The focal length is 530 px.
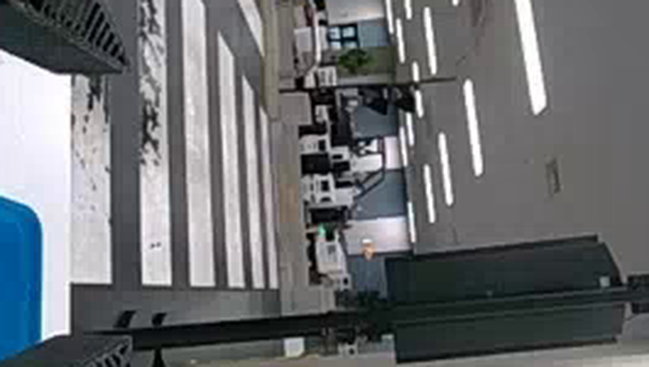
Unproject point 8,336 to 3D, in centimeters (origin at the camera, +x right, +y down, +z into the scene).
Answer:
(-25.3, 12.2, 41.4)

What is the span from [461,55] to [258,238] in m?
3.634

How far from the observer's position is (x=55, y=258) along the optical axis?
591 millimetres

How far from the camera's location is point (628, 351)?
236.1cm

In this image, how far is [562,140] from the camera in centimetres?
418.0

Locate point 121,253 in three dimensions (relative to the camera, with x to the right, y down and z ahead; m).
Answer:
(-0.939, 0.324, 2.426)

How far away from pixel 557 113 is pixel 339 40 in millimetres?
5206

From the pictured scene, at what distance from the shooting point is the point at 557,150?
4.303 metres

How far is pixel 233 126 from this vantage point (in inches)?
196.64

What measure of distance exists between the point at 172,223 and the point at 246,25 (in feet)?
11.664

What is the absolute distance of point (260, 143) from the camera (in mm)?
6340

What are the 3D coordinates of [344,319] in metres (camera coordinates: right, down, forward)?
(0.058, 0.416, 1.613)

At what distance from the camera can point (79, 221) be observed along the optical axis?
2.089 metres

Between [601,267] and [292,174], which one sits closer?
[601,267]

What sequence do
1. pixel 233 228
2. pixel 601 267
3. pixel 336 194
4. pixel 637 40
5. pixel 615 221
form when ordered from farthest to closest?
pixel 336 194, pixel 233 228, pixel 615 221, pixel 637 40, pixel 601 267

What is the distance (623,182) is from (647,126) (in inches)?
17.79

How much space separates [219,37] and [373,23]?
4669mm

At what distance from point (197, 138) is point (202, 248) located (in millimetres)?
780

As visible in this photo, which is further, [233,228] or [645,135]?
[233,228]

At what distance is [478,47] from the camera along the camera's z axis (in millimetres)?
6415

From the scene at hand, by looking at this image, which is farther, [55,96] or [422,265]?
[422,265]

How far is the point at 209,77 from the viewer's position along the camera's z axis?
168.39 inches

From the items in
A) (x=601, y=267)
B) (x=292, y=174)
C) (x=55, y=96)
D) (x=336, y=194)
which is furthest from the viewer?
(x=336, y=194)
